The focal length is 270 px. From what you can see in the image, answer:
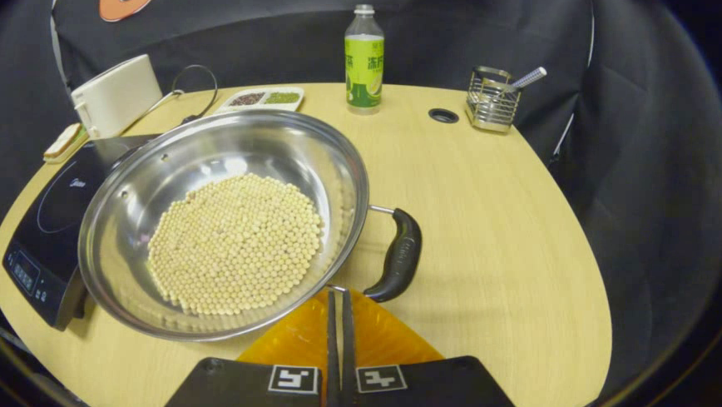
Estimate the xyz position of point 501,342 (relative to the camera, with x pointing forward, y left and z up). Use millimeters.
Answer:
(173, -121, -132)

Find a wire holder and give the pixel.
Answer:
(491, 102)

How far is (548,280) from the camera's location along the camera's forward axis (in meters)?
0.21

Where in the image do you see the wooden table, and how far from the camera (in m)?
[498, 234], 0.257 m

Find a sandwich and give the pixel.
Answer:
(65, 141)

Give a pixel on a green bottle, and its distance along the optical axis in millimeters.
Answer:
[363, 59], 360 millimeters

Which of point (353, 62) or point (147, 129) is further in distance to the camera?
point (147, 129)

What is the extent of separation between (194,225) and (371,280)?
0.606 feet

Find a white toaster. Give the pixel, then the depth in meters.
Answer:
(116, 96), 0.348 meters

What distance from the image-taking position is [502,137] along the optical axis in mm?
404

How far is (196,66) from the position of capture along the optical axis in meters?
0.55

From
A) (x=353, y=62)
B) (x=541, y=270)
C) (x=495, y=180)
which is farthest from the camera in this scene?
(x=353, y=62)

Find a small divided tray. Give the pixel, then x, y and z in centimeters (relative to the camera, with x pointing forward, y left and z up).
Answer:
(262,98), at (46.2, 19.0, 23.3)

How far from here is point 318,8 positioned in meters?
0.49

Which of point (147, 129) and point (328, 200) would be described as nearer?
point (328, 200)

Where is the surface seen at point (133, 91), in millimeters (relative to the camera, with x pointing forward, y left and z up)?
(401, 525, 295)

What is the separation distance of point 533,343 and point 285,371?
8.54 inches

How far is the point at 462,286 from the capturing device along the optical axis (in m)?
0.22

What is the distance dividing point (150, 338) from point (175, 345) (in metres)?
0.03

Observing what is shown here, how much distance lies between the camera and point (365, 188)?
0.19 meters

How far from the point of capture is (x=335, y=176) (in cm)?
24.9

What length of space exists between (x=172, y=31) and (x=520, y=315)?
0.97m

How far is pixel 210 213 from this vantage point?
0.812 ft
